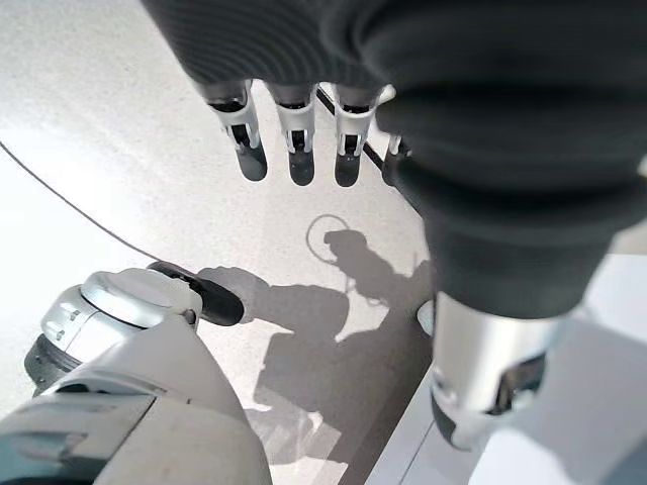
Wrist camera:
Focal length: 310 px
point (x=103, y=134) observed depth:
571 mm
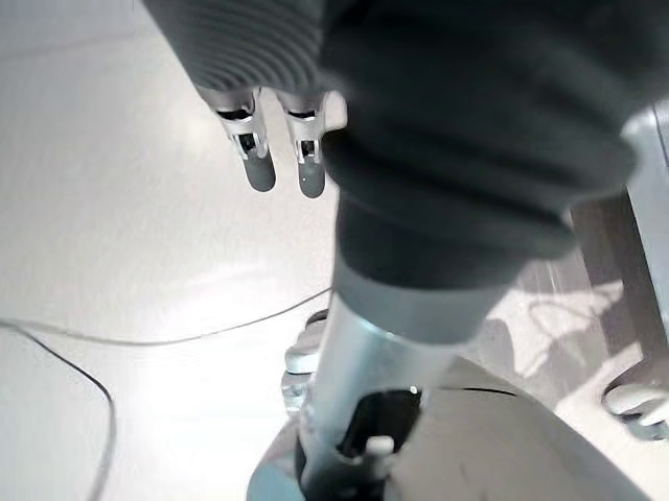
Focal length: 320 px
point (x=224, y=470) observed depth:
637 mm
